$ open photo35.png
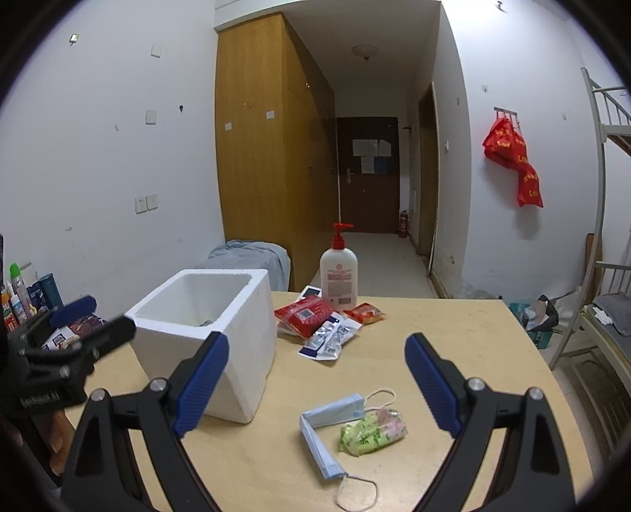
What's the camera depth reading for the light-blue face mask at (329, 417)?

26.8 cm

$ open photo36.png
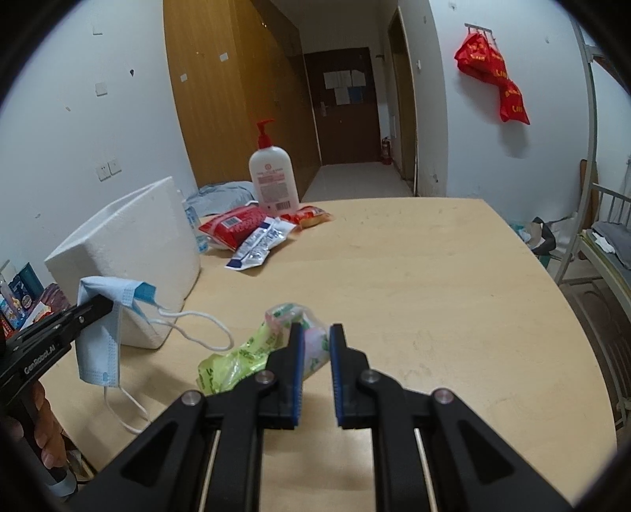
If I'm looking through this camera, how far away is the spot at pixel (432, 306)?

23.9 cm

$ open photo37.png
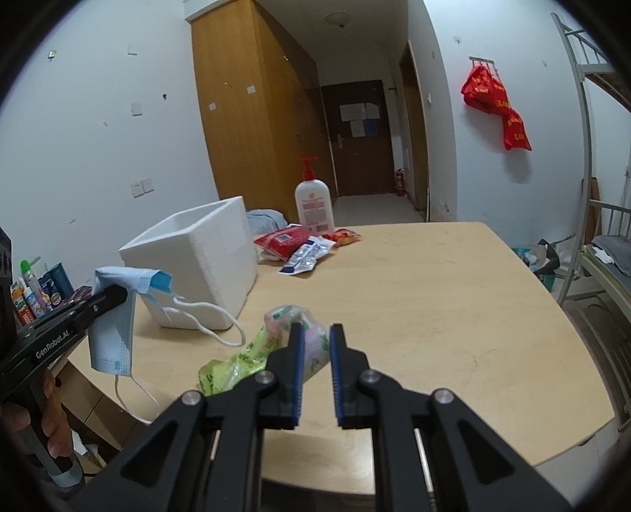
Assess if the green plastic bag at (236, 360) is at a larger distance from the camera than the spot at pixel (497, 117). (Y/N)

N

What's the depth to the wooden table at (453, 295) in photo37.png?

32.2 cm

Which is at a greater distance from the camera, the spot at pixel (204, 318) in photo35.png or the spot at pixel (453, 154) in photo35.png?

The spot at pixel (453, 154) in photo35.png

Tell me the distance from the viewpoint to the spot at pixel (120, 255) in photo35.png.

94.4 cm

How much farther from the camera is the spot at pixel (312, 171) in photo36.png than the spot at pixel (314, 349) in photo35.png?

282.9 cm

